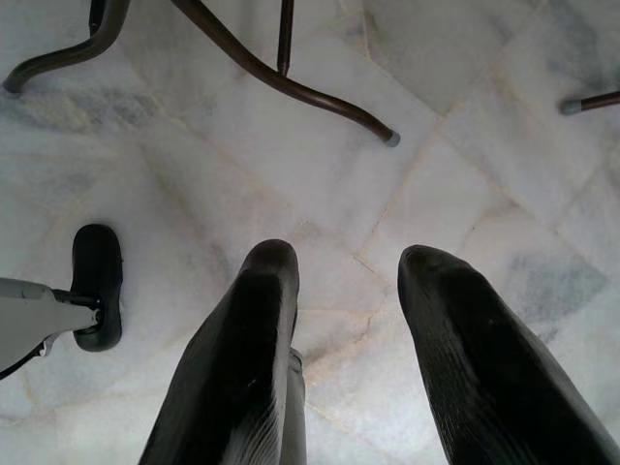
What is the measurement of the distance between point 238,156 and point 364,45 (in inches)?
11.54

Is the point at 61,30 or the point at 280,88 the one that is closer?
the point at 280,88

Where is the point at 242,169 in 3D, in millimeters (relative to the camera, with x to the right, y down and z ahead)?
(-112, -99, 649)

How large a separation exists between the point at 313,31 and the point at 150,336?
1.889ft

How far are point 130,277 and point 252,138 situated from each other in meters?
0.300

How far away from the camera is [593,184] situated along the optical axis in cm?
70.0

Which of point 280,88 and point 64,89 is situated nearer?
point 280,88

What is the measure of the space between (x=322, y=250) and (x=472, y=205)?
0.892 feet

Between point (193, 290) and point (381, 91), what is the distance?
46.0 centimetres

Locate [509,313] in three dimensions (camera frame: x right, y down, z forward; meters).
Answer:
(0.035, 0.015, 0.068)

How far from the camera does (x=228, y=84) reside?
655mm

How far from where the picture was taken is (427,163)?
0.674 metres

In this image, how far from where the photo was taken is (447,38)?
69.3 cm

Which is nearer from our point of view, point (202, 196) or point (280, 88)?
point (280, 88)

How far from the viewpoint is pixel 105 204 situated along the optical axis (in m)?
0.629

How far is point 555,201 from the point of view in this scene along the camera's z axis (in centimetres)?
69.1

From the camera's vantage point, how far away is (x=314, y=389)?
2.093 ft

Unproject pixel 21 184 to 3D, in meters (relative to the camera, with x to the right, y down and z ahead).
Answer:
(-0.458, -0.070, 0.619)

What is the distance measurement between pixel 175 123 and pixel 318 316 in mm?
394

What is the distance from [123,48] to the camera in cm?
64.4

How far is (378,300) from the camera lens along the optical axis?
65.4 cm

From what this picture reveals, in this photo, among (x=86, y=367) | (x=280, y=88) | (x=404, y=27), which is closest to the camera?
(x=280, y=88)

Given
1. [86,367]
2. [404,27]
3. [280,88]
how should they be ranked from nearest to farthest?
1. [280,88]
2. [86,367]
3. [404,27]
